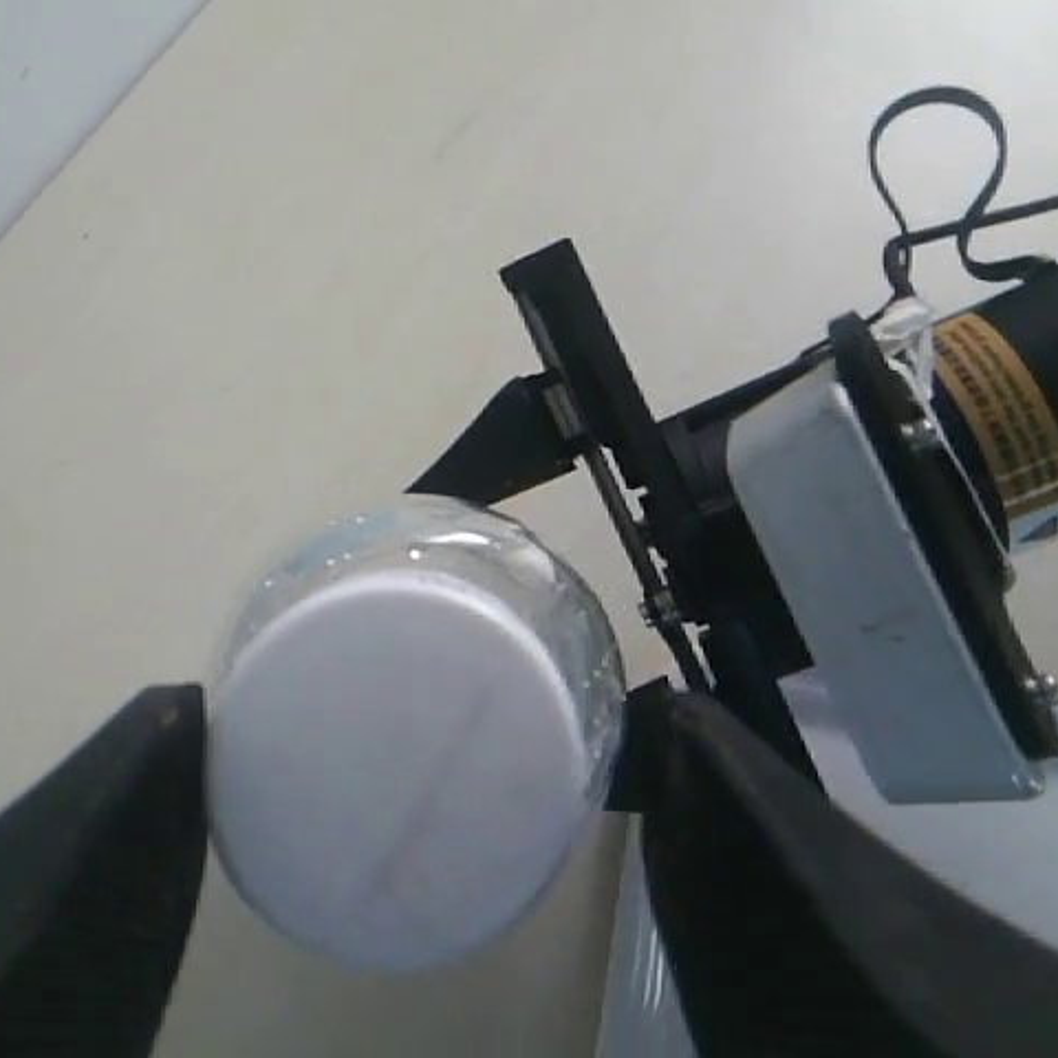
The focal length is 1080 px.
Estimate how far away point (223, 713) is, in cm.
10.6
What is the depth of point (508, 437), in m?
0.253
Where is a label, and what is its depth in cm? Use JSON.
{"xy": [986, 375], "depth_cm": 22.6}
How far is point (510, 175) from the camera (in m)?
0.437
